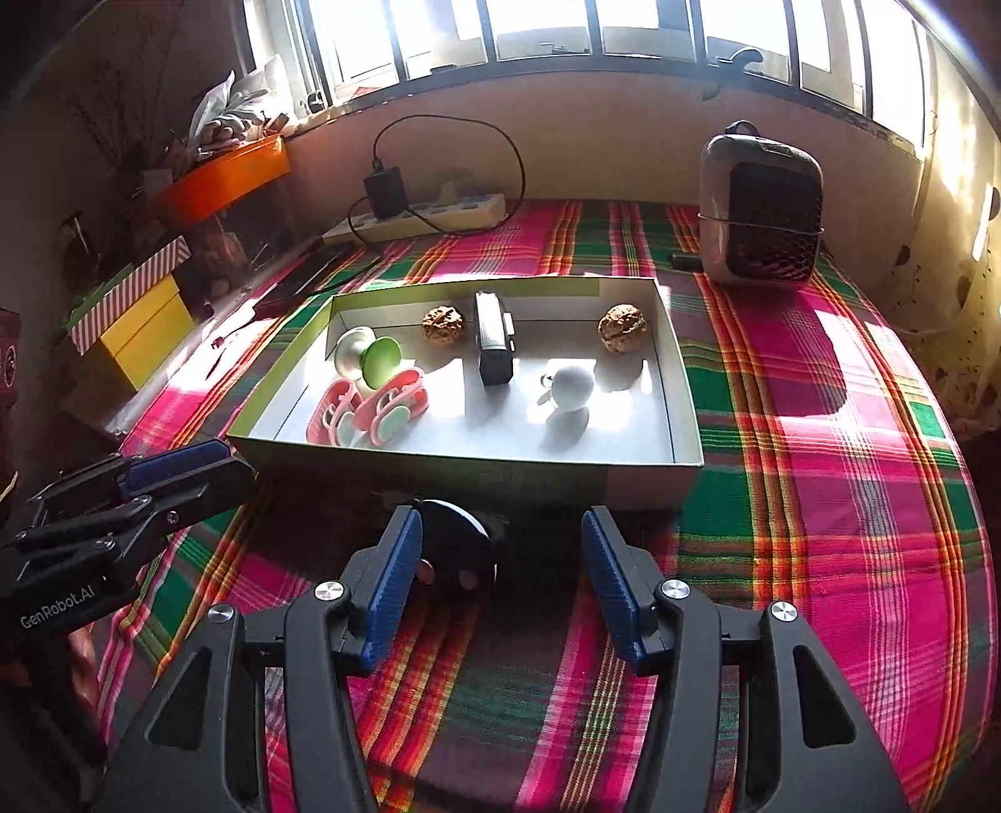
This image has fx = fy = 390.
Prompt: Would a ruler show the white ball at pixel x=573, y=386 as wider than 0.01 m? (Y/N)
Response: Y

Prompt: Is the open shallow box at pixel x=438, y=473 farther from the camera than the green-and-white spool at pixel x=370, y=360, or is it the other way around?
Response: the green-and-white spool

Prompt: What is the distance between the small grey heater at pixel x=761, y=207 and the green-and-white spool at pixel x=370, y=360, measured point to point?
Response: 0.302 m

